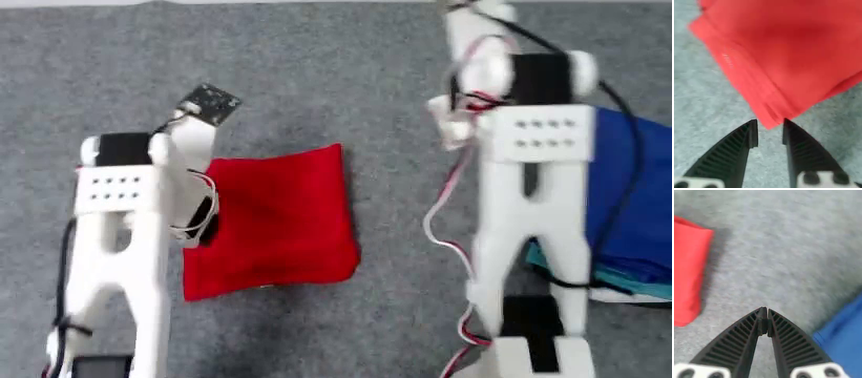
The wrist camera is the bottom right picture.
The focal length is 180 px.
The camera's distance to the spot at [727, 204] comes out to 11 in.
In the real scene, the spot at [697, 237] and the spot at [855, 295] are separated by 10 in, point to point.
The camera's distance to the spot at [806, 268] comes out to 11 in.
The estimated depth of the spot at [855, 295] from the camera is 12 in.
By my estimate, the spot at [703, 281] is 11 in from the camera.
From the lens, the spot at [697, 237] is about 9 in away.
